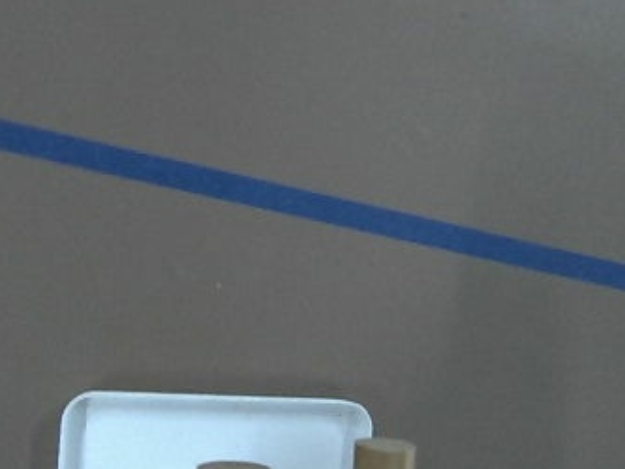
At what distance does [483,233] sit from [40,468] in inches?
6.98

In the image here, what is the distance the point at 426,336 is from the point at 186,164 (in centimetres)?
10.6

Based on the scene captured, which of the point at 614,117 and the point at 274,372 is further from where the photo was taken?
the point at 614,117

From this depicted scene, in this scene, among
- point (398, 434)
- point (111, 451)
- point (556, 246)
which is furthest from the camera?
point (556, 246)

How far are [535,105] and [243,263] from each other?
0.412 feet

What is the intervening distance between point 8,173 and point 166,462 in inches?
4.31

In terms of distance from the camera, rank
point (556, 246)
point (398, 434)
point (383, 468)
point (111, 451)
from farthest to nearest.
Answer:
point (556, 246)
point (398, 434)
point (111, 451)
point (383, 468)

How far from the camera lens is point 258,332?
30.2cm

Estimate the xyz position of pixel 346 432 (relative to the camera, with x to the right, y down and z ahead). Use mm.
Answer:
(12, 70, 306)

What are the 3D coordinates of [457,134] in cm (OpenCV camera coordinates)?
(5.3, -3.6, 32.6)

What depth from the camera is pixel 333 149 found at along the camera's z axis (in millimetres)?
314

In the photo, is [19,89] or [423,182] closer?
[19,89]

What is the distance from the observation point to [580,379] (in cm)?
33.2

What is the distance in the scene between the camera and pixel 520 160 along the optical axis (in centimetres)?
33.1

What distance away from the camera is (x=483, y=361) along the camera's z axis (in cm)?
32.3

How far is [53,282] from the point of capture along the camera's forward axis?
0.287 m

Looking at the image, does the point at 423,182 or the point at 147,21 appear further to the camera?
the point at 423,182

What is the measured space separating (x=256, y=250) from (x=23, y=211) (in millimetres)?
79

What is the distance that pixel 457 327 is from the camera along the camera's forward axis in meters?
0.321

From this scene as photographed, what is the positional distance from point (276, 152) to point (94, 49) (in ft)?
0.229

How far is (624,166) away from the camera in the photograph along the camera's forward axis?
342 mm

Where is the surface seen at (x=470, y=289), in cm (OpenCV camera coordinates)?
(5.8, 2.1, 32.3)

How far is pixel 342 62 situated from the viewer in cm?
31.7
